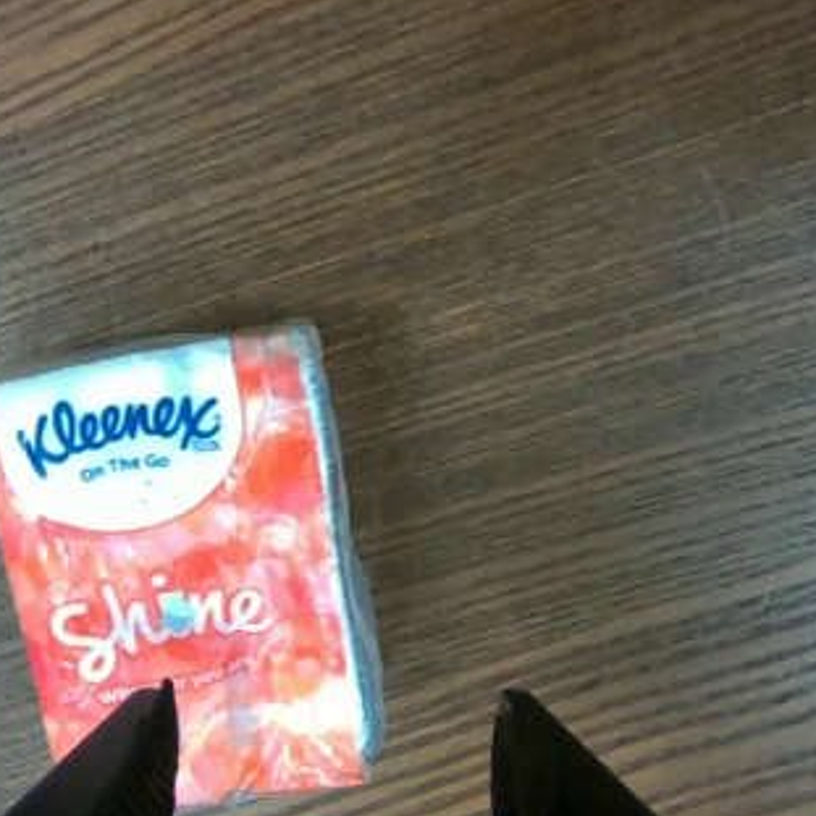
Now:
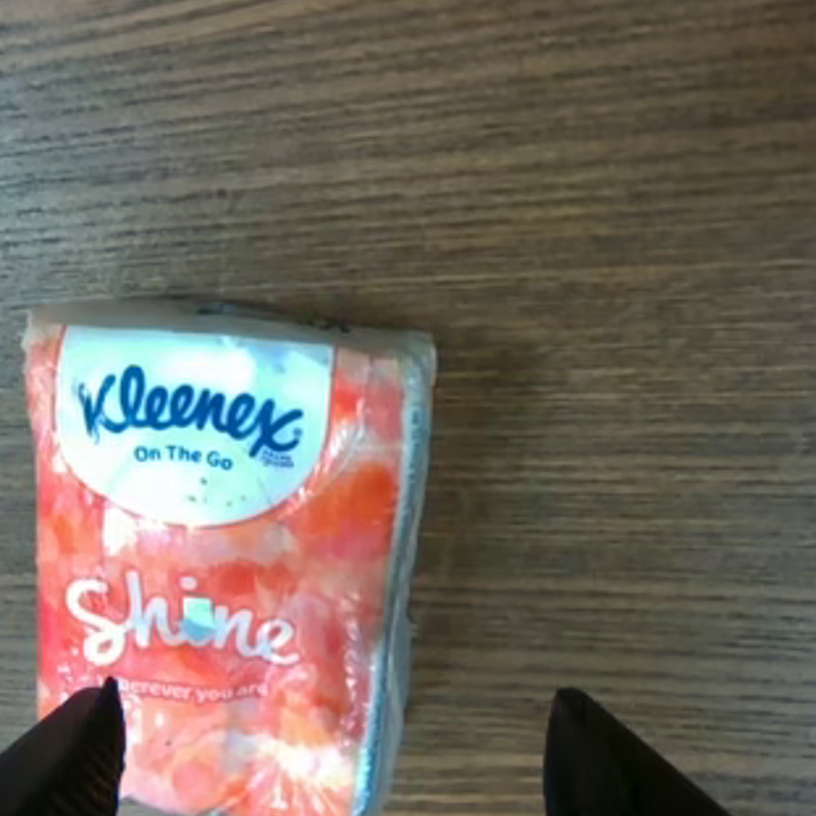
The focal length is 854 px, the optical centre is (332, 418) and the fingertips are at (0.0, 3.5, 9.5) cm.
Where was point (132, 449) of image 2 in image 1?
[78, 473]
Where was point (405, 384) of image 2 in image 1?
[296, 352]
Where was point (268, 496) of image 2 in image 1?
[207, 480]
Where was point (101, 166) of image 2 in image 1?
out of view
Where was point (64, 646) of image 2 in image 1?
[61, 675]
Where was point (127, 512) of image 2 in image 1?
[87, 532]
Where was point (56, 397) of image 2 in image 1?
out of view
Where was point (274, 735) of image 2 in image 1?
[271, 700]
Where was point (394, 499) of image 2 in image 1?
[315, 451]
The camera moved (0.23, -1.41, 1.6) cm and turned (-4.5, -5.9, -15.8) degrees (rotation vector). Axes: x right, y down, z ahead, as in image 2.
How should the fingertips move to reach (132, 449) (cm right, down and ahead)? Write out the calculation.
Same point in image 1: (78, 473)
Lens distortion: small
With the camera's turn undone = (78, 473) rotated by (4.5, 5.9, 15.8) degrees = (174, 348)
Disparity in y = 348 - 449 = -101 px
Pixels from centre = 348 - 418 = -70 px
Depth = (focal length × move down - pixels from centre × move ahead) / disparity = (854 × (-1.41) - (-70) × 1.6) / (-101) = (-1204.14 - (-112)) / (-101) = -1092.14 / (-101) = 10.8 cm
Right of the camera = (x - centre x) × depth / focal length = (132 - 332) × 10.8 / 854 = -2.5 cm
Down from the camera = (y - centre y) × depth / focal length = (449 - 418) × 10.8 / 854 = 0.4 cm
From the fingertips = (right, down, depth) - fingertips = (-2.5, 0.4, 10.8) - (0.0, 3.5, 9.5) = (-2.5, -3.1, 1.3) cm
Would closing now pinch that exact spot? no
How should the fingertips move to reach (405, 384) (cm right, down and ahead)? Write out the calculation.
Same point in image 1: (296, 352)
Lens distortion: small
With the camera's turn undone = (296, 352) rotated by (4.5, 5.9, 15.8) degrees = (412, 289)
Disparity in y = 289 - 384 = -95 px
Pixels from centre = 289 - 418 = -129 px
Depth = (focal length × move down - pixels from centre × move ahead) / disparity = (854 × (-1.41) - (-129) × 1.6) / (-95) = (-1204.14 - (-206.4)) / (-95) = -997.74 / (-95) = 10.5 cm
Right of the camera = (x - centre x) × depth / focal length = (405 - 332) × 10.5 / 854 = 0.9 cm
Down from the camera = (y - centre y) × depth / focal length = (384 - 418) × 10.5 / 854 = -0.4 cm
From the fingertips = (right, down, depth) - fingertips = (0.9, -0.4, 10.5) - (0.0, 3.5, 9.5) = (0.9, -3.9, 1.0) cm
Would closing now pinch that exact spot? no
